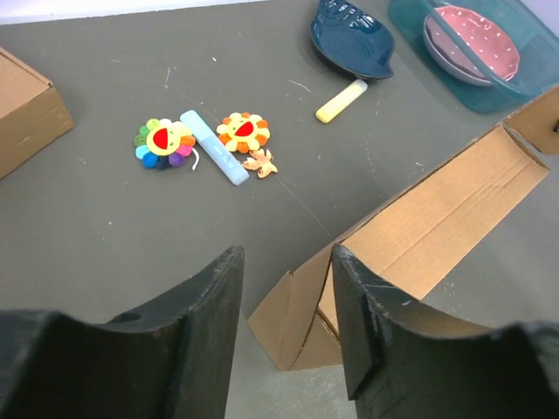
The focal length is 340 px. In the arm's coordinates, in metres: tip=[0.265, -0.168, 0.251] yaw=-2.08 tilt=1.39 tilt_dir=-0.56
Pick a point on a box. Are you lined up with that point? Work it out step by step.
Box: at (412, 240)
Going straight down, the gripper lands at: (233, 338)
Gap right in the picture ≈ 0.102 m
Gap up in the picture ≈ 0.041 m
Picture right, in the arm's axes = (cos(yaw), sin(yaw)) = (cos(-2.08), sin(-2.08)) = (-0.487, -0.873)
Picture up, in the arm's axes = (-sin(yaw), cos(yaw)) = (0.873, -0.487)
Move = gap right × picture right + gap up × picture up = 0.102 × (-0.487, -0.873) + 0.041 × (0.873, -0.487) = (-0.014, -0.109) m
New position = tip + move = (0.265, -0.168) + (-0.014, -0.109) = (0.251, -0.277) m
Distance to move = √((-0.014)² + (-0.109)²) = 0.110 m
Lined up (within 0.02 m)? 0.110 ≥ 0.02, so no
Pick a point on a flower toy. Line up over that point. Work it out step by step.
Flower toy: at (163, 143)
Going straight down, the gripper lands at: (233, 338)
Gap right in the picture ≈ -0.103 m
Gap up in the picture ≈ 0.213 m
Picture right, in the arm's axes = (cos(yaw), sin(yaw)) = (cos(-2.08), sin(-2.08)) = (-0.487, -0.873)
Picture up, in the arm's axes = (-sin(yaw), cos(yaw)) = (0.873, -0.487)
Move = gap right × picture right + gap up × picture up = -0.103 × (-0.487, -0.873) + 0.213 × (0.873, -0.487) = (0.236, -0.014) m
New position = tip + move = (0.265, -0.168) + (0.236, -0.014) = (0.501, -0.182) m
Distance to move = √(0.236² + (-0.014)²) = 0.236 m
Lined up before the move (within 0.02 m)? 0.236 ≥ 0.02, so no
